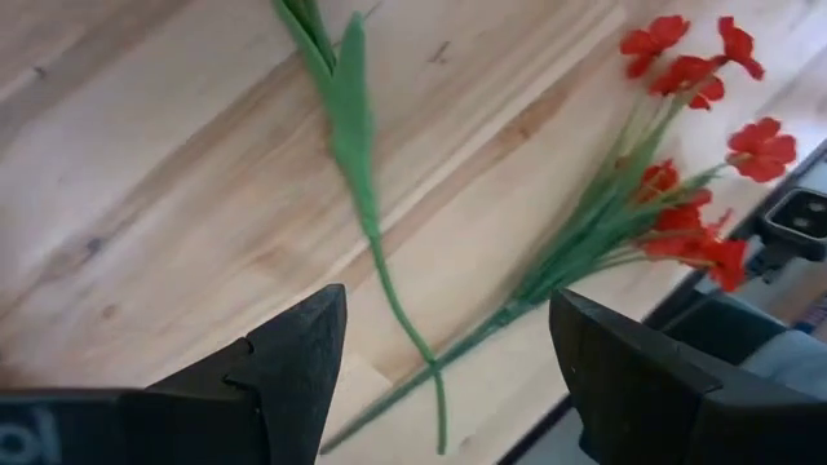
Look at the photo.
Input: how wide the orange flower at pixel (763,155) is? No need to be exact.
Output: 3 centimetres
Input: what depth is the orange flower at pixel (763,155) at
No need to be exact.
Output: 24 centimetres
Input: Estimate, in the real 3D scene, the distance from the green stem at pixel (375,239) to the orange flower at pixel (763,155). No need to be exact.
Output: 23 centimetres
